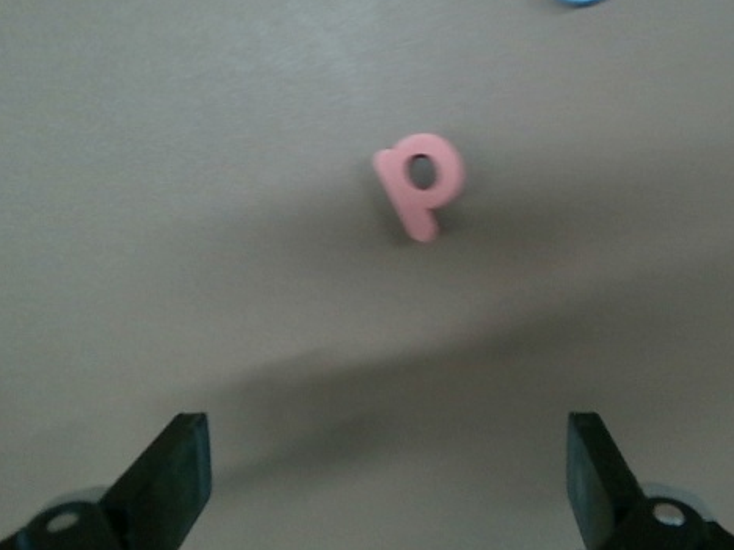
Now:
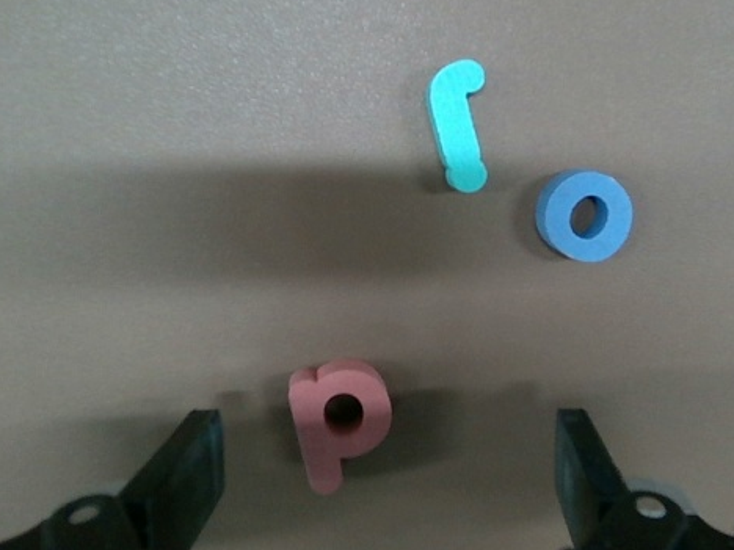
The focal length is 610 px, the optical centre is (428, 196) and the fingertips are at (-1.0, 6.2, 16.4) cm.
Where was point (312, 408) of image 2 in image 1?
[395, 169]
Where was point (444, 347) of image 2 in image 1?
[491, 107]
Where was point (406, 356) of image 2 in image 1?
[462, 122]
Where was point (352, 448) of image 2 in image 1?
[436, 199]
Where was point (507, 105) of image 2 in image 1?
out of view
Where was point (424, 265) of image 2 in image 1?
[454, 41]
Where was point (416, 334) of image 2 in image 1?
[465, 101]
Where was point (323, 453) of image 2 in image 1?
[414, 207]
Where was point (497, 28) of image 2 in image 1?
out of view
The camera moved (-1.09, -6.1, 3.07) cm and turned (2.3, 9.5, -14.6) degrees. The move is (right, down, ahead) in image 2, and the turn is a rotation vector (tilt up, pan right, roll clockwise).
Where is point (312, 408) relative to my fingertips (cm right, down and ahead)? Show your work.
In image 1: (395, 169)
Lens distortion: small
With the camera's turn undone = (395, 169) rotated by (-2.3, -9.5, 14.6) degrees = (298, 172)
Shift in y = 172 - 408 = -236 px
Pixels from centre = 172 - 196 = -24 px
Depth = (focal length × move down - pixels from centre × move ahead) / shift = (610 × (-6.1) - (-24) × 3.07) / (-236) = (-3721 - (-73.68)) / (-236) = -3647.32 / (-236) = 15.5 cm
Right of the camera = (x - centre x) × depth / focal length = (312 - 428) × 15.5 / 610 = -2.9 cm
Down from the camera = (y - centre y) × depth / focal length = (408 - 196) × 15.5 / 610 = 5.4 cm
Offset = (right, down, depth) - fingertips = (-2.9, 5.4, 15.5) - (-1.0, 6.2, 16.4) = (-1.9, -0.8, -0.9) cm
Between the fingers? yes
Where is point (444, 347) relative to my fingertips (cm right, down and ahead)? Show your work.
In image 1: (491, 107)
Lens distortion: small
With the camera's turn undone = (491, 107) rotated by (-2.3, -9.5, 14.6) degrees = (408, 138)
Shift in y = 138 - 347 = -209 px
Pixels from centre = 138 - 196 = -58 px
Depth = (focal length × move down - pixels from centre × move ahead) / shift = (610 × (-6.1) - (-58) × 3.07) / (-209) = (-3721 - (-178.06)) / (-209) = -3542.94 / (-209) = 17.0 cm
Right of the camera = (x - centre x) × depth / focal length = (444 - 428) × 17.0 / 610 = 0.4 cm
Down from the camera = (y - centre y) × depth / focal length = (347 - 196) × 17.0 / 610 = 4.2 cm
Offset = (right, down, depth) - fingertips = (0.4, 4.2, 17.0) - (-1.0, 6.2, 16.4) = (1.4, -2.0, 0.6) cm
Between the fingers? no
